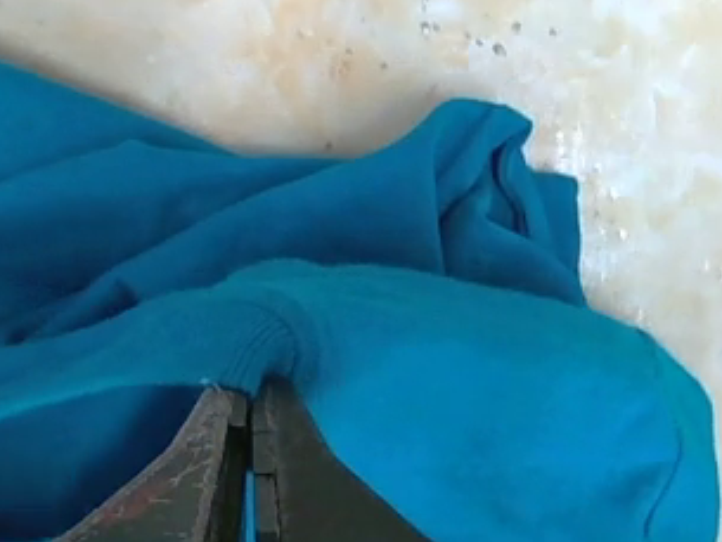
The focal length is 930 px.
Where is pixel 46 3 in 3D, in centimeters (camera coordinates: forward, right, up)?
(25.5, -8.9, 7.5)

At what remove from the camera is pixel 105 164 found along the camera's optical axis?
24.0 cm

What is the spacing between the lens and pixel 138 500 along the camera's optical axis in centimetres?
9.6

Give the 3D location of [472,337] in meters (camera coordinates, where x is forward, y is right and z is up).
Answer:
(0.193, 0.022, -0.014)

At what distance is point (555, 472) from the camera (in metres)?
0.206

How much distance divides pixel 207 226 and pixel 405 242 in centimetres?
4.9

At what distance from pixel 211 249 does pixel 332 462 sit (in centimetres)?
12.5

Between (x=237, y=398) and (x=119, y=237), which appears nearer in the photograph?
(x=237, y=398)

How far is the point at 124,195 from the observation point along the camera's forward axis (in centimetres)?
24.1

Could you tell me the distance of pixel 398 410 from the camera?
18.9cm

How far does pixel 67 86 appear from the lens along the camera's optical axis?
24.4cm

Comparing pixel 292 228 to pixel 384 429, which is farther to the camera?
pixel 292 228

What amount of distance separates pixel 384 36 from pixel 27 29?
10.1cm

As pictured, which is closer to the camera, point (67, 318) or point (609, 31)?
point (67, 318)

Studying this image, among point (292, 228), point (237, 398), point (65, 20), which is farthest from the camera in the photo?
point (65, 20)

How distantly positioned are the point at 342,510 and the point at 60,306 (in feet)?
0.555

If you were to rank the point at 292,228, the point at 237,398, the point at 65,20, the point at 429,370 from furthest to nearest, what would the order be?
the point at 65,20, the point at 292,228, the point at 429,370, the point at 237,398

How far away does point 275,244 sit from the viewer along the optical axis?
0.227 metres

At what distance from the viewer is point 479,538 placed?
20.5cm

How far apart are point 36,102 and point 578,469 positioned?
0.165 meters

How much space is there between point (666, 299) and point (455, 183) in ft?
0.267

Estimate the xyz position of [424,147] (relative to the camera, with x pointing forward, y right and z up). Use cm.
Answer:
(22.7, 1.5, 3.0)

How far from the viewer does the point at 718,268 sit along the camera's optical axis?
274 millimetres
